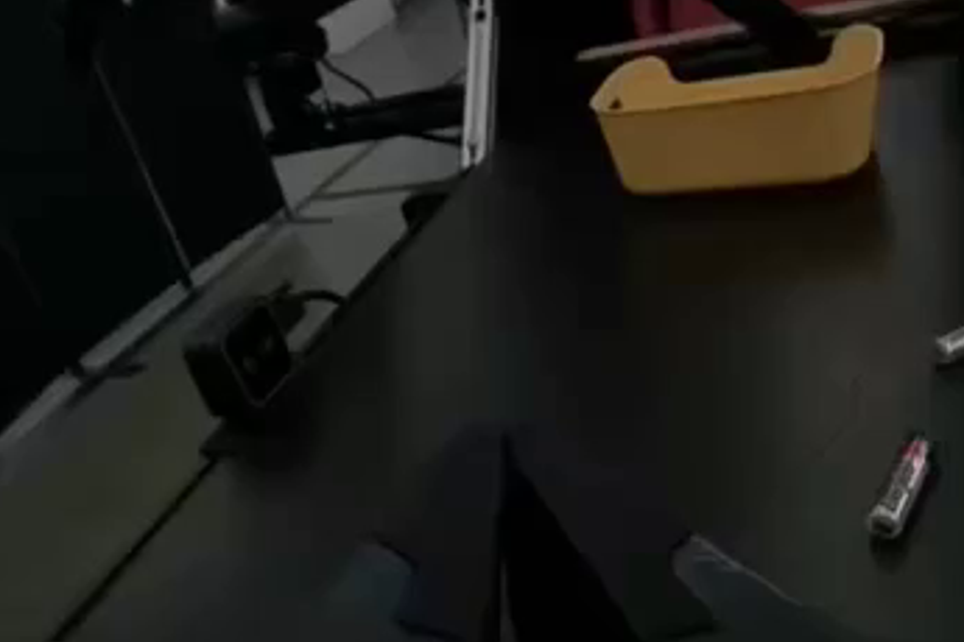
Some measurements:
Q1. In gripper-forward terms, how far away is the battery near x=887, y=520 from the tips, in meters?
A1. Approx. 0.139 m.

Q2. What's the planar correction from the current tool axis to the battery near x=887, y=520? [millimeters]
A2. You'd move 136 mm right and 104 mm down.

